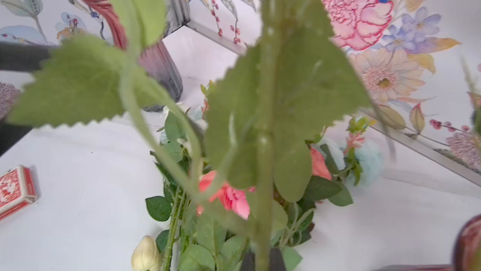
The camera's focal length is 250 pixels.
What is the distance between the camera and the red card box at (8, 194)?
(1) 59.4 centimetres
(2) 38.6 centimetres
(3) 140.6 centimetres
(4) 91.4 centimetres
(2)

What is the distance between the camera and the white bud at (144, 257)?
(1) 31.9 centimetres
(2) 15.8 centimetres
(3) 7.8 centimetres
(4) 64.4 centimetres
(1)

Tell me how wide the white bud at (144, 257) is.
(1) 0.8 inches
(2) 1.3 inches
(2)

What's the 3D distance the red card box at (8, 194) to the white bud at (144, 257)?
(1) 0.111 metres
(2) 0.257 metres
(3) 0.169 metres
(2)

